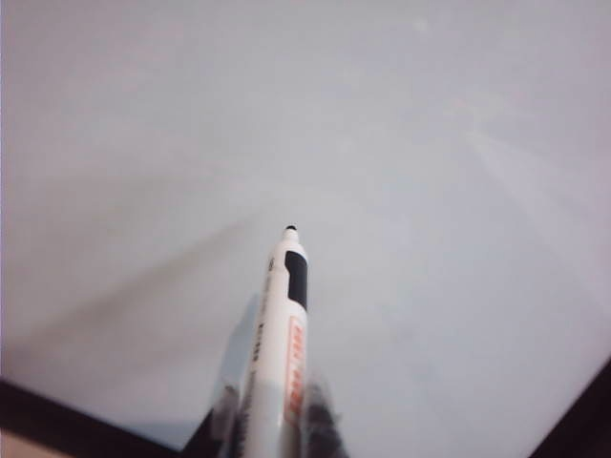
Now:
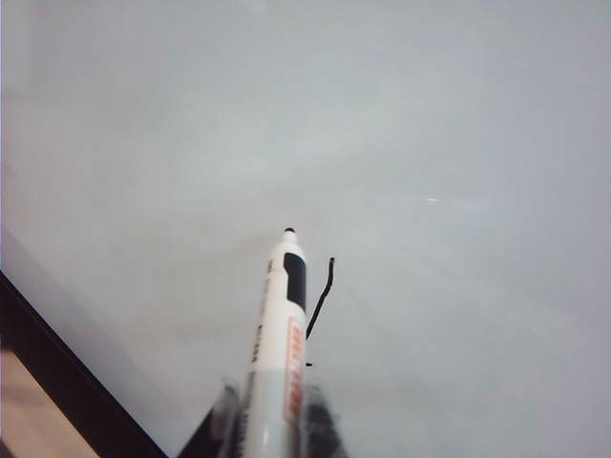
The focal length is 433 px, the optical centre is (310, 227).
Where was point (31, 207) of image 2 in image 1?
out of view
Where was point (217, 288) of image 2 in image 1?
out of view
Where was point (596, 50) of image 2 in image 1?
out of view
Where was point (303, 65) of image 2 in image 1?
out of view
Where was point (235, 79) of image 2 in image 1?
out of view
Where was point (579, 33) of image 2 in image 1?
out of view
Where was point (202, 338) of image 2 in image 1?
out of view
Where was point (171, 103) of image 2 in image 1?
out of view
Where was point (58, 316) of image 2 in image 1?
out of view
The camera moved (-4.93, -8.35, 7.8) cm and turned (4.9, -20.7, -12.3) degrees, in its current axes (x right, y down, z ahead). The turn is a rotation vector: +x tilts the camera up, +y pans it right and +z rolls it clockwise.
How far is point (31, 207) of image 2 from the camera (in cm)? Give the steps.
In image 1: out of view, so can't triangulate
Depth by eye ≈ 51.3 cm
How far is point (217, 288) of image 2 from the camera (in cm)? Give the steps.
In image 1: out of view, so can't triangulate
Depth by eye ≈ 40.6 cm
